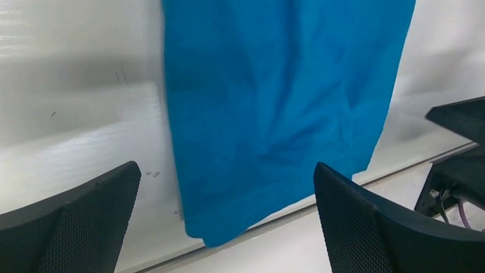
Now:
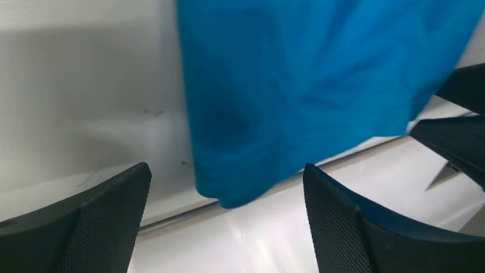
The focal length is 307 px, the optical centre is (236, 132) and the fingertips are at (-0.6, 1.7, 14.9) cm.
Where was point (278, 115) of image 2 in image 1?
[245, 170]
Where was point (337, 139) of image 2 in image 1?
[294, 188]
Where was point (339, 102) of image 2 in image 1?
[292, 159]
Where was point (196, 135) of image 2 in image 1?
[183, 182]
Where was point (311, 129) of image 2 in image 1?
[272, 180]
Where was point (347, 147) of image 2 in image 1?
[302, 197]
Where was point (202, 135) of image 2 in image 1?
[187, 182]
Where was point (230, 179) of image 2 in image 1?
[209, 223]
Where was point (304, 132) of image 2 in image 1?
[266, 183]
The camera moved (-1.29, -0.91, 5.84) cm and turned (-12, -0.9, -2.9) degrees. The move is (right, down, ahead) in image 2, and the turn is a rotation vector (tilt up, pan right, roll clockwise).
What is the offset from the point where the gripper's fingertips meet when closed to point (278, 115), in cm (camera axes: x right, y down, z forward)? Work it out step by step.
In image 1: (245, 170)
Lens distortion: small
Corrected for the turn = (245, 170) rotated by (12, 0.9, 2.9) degrees = (249, 106)
Parallax in x = 249 − 278 = -29 px
Pixels from centre = 249 − 236 = 13 px
Depth = (focal length × move right − pixels from centre × move ahead) / parallax = (307 × (-1.29) − 13 × 5.84) / (-29) = (-396.03 − 75.92) / (-29) = -471.95 / (-29) = 16.3 cm
Right of the camera = (x − centre x) × depth / focal length = (278 − 236) × 16.3 / 307 = 2.2 cm
Down from the camera = (y − centre y) × depth / focal length = (115 − 132) × 16.3 / 307 = -0.9 cm
From the fingertips = (right, down, depth) − fingertips = (2.2, -0.9, 16.3) − (-0.6, 1.7, 14.9) = (2.8, -2.6, 1.4) cm
Would closing now pinch that exact spot? no
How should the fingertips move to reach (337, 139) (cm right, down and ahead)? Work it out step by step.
In image 1: (294, 188)
Lens distortion: small
Corrected for the turn = (294, 188) rotated by (12, 0.9, 2.9) degrees = (297, 126)
Parallax in x = 297 − 337 = -40 px
Pixels from centre = 297 − 236 = 61 px
Depth = (focal length × move right − pixels from centre × move ahead) / parallax = (307 × (-1.29) − 61 × 5.84) / (-40) = (-396.03 − 356.24) / (-40) = -752.27 / (-40) = 18.8 cm
Right of the camera = (x − centre x) × depth / focal length = (337 − 236) × 18.8 / 307 = 6.2 cm
Down from the camera = (y − centre y) × depth / focal length = (139 − 132) × 18.8 / 307 = 0.4 cm
From the fingertips = (right, down, depth) − fingertips = (6.2, 0.4, 18.8) − (-0.6, 1.7, 14.9) = (6.8, -1.3, 3.9) cm
Would closing now pinch that exact spot? no
